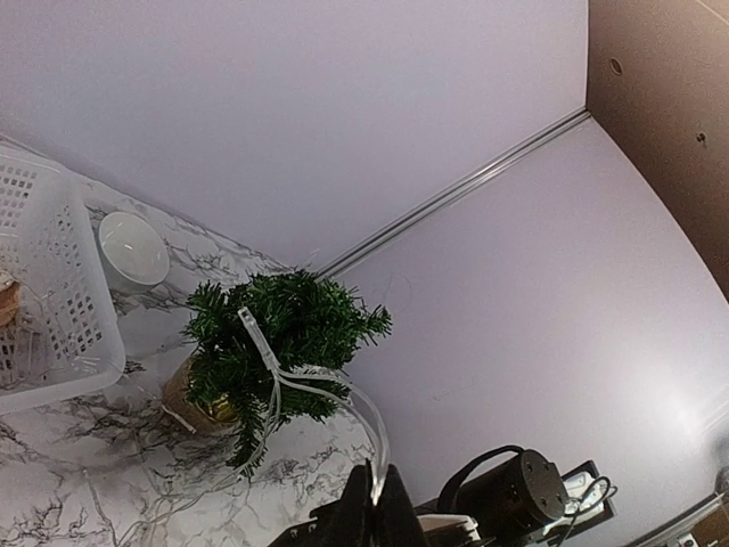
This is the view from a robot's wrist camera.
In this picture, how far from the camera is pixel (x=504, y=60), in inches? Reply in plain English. Along the camera's viewing axis, pixel (x=504, y=60) is 26.3 inches out.
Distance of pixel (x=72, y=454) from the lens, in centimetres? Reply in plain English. Along the camera's viewing axis, pixel (x=72, y=454) is 28.1 centimetres out.
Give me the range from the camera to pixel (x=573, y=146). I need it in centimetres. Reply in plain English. Pixel (x=573, y=146) sits 90.5 centimetres from the camera.
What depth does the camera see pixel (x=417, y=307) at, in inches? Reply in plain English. The camera sees pixel (x=417, y=307) at a depth of 38.8 inches.
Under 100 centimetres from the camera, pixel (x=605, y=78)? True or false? False
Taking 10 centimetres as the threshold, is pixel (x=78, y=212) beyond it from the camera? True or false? True
